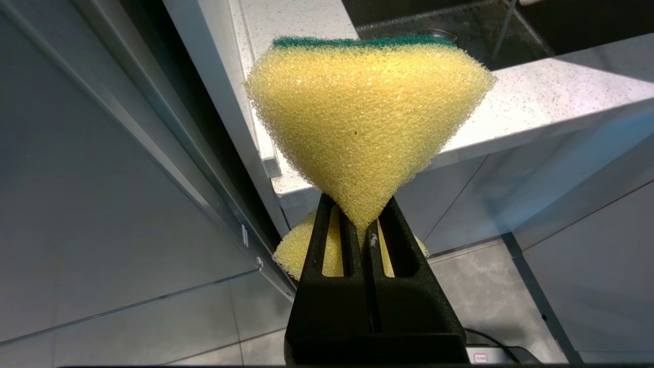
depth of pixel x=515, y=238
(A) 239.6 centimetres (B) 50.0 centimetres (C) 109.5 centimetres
(C) 109.5 centimetres
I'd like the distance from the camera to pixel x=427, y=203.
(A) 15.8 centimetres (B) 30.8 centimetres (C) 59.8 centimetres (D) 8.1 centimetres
(C) 59.8 centimetres
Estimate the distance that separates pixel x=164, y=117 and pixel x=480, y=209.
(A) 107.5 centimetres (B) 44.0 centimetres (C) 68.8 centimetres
(C) 68.8 centimetres
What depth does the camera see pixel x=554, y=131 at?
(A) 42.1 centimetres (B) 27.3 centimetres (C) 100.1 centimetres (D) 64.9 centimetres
(A) 42.1 centimetres
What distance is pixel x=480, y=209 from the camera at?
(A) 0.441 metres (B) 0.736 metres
(B) 0.736 metres
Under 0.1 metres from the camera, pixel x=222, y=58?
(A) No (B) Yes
(A) No
